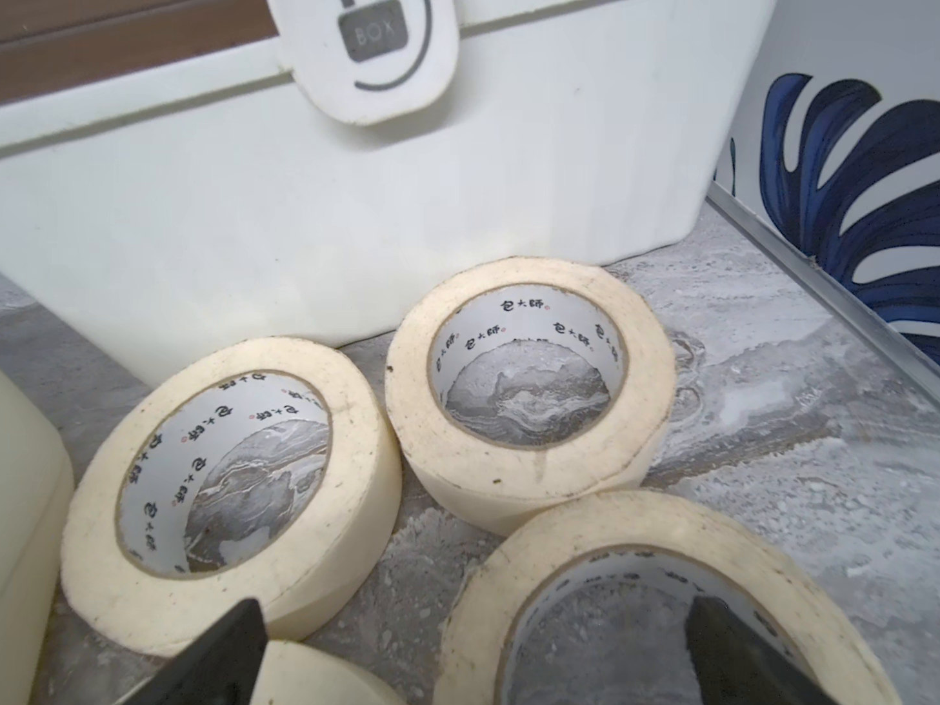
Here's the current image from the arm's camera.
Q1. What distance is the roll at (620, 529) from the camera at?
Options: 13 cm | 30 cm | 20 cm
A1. 13 cm

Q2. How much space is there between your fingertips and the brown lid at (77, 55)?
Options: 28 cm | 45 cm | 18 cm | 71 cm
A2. 18 cm

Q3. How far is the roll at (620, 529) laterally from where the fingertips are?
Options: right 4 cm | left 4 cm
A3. right 4 cm

